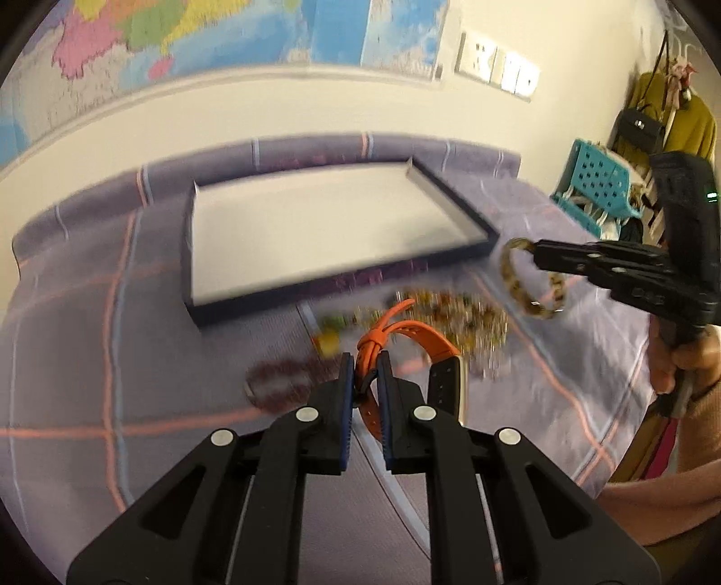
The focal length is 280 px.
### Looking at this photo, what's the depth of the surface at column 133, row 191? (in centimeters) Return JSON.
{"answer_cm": 25.9}

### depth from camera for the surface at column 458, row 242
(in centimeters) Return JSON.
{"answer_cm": 29.1}

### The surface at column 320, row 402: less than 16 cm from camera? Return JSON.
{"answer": true}

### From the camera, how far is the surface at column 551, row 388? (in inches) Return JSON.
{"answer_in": 7.1}

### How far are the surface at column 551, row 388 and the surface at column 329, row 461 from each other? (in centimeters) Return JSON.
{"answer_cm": 20.9}

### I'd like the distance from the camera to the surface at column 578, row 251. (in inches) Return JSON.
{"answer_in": 5.8}

